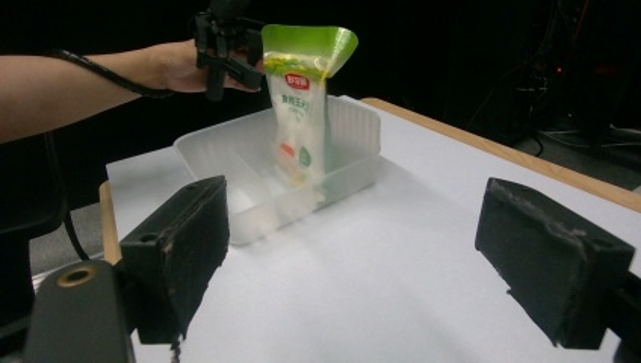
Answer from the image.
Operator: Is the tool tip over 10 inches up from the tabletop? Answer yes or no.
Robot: no
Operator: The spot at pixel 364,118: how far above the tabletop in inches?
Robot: 3.2
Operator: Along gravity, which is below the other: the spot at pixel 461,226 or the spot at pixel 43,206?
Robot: spot at pixel 461,226
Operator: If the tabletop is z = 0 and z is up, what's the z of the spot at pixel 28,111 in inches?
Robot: 5.6
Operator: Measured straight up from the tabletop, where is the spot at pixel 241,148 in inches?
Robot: 2.0
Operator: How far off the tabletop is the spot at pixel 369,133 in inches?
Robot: 2.5
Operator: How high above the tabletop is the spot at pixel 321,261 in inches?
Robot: 0.0
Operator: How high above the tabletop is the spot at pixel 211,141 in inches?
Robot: 2.9
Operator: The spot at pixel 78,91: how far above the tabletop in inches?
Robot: 6.0
